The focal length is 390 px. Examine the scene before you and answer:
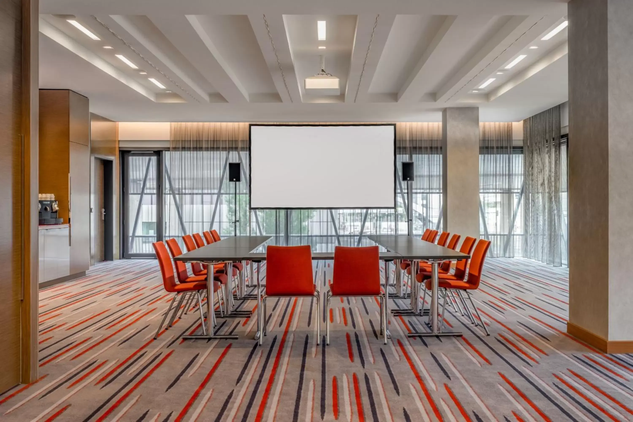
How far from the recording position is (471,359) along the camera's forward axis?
3602mm

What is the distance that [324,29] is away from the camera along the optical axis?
206 inches

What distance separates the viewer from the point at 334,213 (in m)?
10.7

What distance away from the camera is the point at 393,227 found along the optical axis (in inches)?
419

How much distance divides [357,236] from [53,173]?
6.99 meters

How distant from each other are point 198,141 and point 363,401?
9.11 metres

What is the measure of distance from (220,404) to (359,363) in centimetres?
127

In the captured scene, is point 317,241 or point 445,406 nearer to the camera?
point 445,406

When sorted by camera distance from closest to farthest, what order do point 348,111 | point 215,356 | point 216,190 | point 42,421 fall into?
point 42,421
point 215,356
point 348,111
point 216,190

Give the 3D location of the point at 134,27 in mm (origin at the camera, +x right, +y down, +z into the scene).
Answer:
(-2316, -2332, 5020)

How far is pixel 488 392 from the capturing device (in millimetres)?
2949

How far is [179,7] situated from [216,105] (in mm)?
4257

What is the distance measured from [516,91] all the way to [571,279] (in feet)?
14.7

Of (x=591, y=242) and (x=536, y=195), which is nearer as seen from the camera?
(x=591, y=242)

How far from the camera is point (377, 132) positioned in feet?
26.5

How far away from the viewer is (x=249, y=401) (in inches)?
111

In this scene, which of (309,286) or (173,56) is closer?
(309,286)

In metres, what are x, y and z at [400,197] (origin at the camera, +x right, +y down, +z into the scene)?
(2.29, -0.36, 10.68)

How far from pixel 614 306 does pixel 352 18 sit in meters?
4.28

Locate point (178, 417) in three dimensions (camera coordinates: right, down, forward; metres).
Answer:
(-0.92, 1.37, 2.62)

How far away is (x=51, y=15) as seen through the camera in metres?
4.64

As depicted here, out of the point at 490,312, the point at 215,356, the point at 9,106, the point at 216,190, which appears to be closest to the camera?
the point at 9,106

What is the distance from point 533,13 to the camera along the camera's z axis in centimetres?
445
